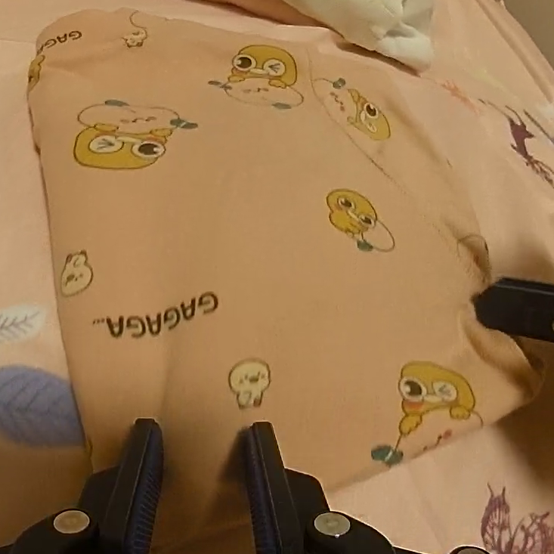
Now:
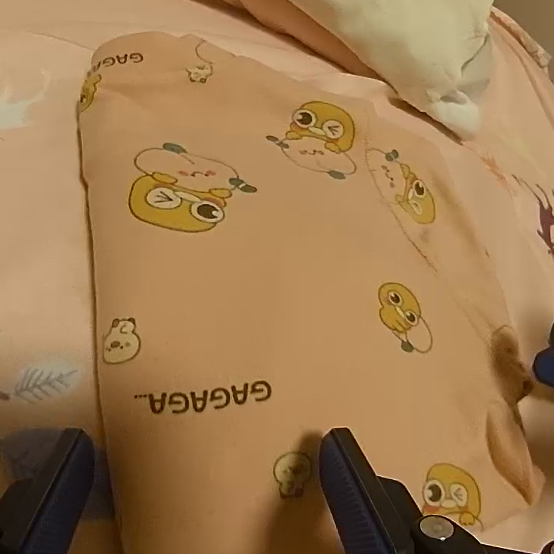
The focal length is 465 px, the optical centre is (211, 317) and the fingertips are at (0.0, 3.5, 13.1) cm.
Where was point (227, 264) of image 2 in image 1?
[169, 188]
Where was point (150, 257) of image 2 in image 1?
[96, 196]
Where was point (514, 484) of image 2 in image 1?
[510, 381]
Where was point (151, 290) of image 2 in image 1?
[99, 225]
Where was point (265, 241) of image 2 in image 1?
[207, 164]
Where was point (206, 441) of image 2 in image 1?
[163, 354]
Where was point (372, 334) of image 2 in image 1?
[324, 238]
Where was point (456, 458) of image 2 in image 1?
[435, 357]
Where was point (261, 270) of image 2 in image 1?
[204, 189]
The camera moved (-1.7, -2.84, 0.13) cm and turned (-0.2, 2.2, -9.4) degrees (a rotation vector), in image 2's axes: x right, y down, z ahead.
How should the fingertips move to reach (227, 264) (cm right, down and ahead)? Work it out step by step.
Match in image 1: (169, 188)
Lens distortion: small
Corrected for the turn = (169, 188) rotated by (0.2, -2.2, 9.4) degrees = (173, 179)
Parallax in y = 179 − 264 = -85 px
Pixels from centre = 179 − 317 = -138 px
Depth = (focal length × move down − pixels from centre × move ahead) ÷ parallax = (465 × (-2.84) − (-138) × 0.13) ÷ (-85) = (-1320.6 − (-17.94)) ÷ (-85) = -1302.66 ÷ (-85) = 15.3 cm
Right of the camera = (x − centre x) × depth ÷ focal length = (227 − 211) × 15.3 ÷ 465 = 0.5 cm
Down from the camera = (y − centre y) × depth ÷ focal length = (264 − 317) × 15.3 ÷ 465 = -1.7 cm
Offset = (right, down, depth) − fingertips = (0.5, -1.7, 15.3) − (0.0, 3.5, 13.1) = (0.5, -5.2, 2.2) cm
Between the fingers? no
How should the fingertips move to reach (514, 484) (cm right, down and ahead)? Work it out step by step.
Match in image 1: (510, 381)
Lens distortion: too large to triangulate
Estimated depth ≈ 14.6 cm
Right of the camera ≈ 11.9 cm
Down from the camera ≈ 6.6 cm
Offset = (right, down, depth) − fingertips = (11.9, 6.6, 14.6) − (0.0, 3.5, 13.1) = (11.9, 3.1, 1.5) cm
Between the fingers? no
